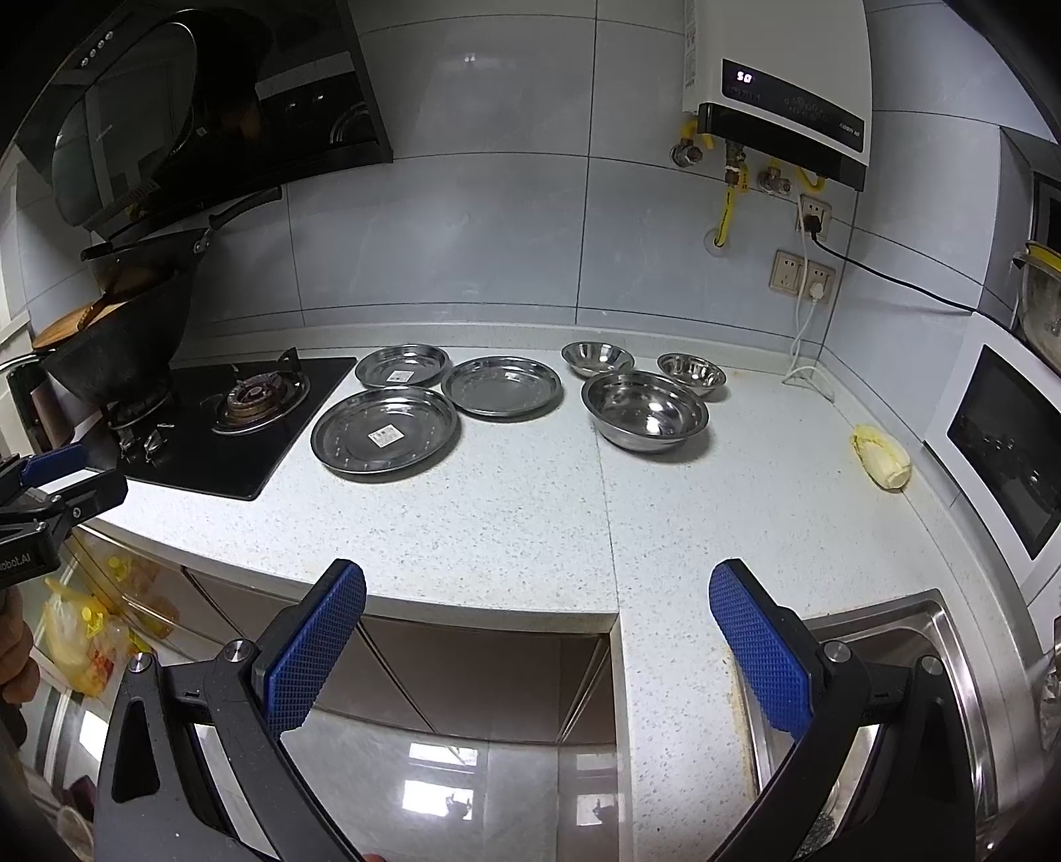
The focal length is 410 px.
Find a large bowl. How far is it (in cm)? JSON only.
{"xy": [642, 411], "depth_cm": 55.3}
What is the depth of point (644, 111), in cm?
44.7
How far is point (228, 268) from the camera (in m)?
0.621
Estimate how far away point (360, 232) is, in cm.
59.5
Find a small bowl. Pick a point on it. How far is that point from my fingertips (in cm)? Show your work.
Where the fingertips would meet: at (535, 560), depth ≈ 12.9 cm
Small bowl: at (587, 357), depth ≈ 65.4 cm
Ahead = object depth - fingertip depth = 65.4 - 12.9 = 52.5 cm
Right of the fingertips ≈ 9.0 cm
Down from the fingertips ≈ -18.5 cm
Straight-line distance = sqrt(ahead^2 + right^2 + down^2) = sqrt(52.5^2 + 9.0^2 + (-18.5)^2) = 56.4 cm
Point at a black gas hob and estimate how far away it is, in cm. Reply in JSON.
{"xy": [215, 429], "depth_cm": 49.2}
